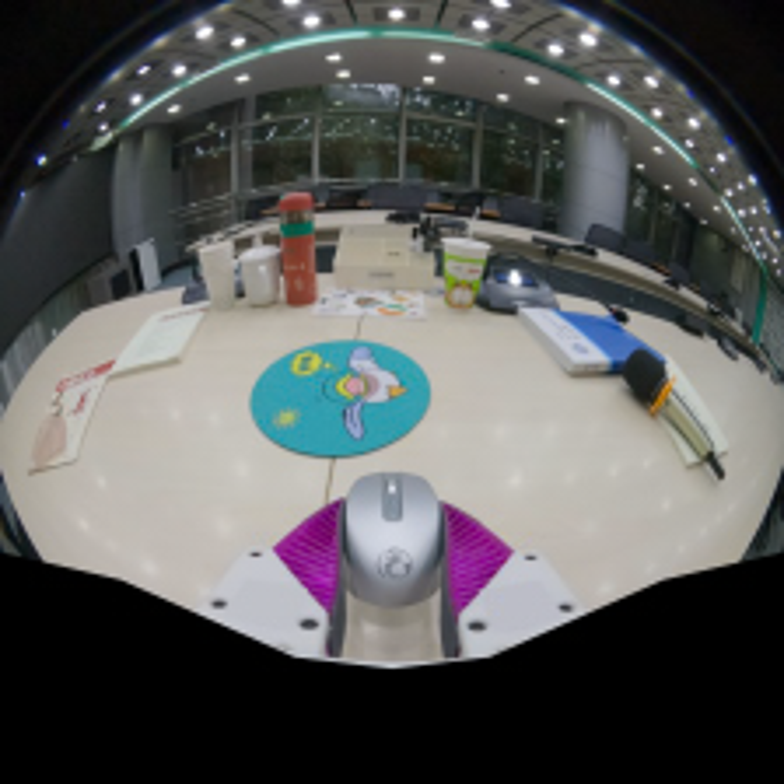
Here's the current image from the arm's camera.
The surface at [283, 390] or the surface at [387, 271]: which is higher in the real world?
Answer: The surface at [387, 271].
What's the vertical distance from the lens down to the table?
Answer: Around 231 mm.
